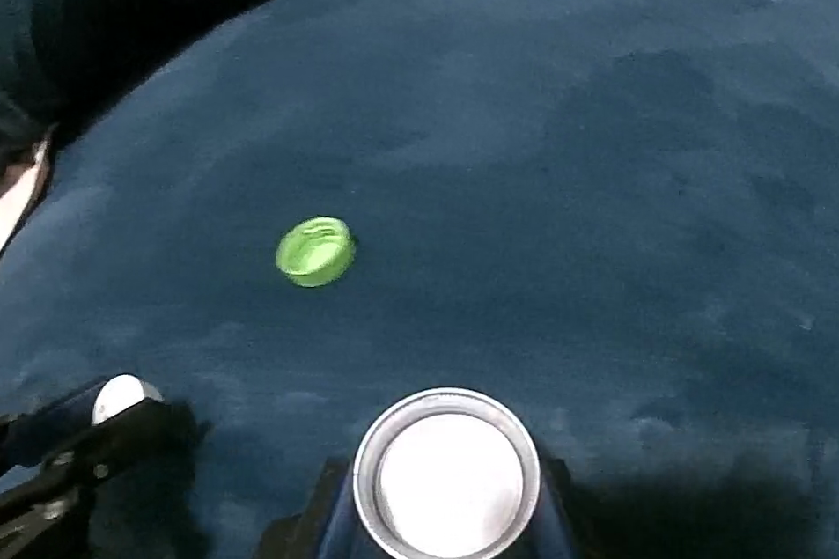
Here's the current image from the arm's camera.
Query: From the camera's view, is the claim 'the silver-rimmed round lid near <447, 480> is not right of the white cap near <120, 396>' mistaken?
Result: yes
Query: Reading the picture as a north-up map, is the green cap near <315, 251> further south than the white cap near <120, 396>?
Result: no
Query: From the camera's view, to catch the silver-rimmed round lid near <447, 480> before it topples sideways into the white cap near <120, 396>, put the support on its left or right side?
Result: left
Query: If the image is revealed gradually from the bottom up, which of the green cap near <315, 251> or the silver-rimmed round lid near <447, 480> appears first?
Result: the silver-rimmed round lid
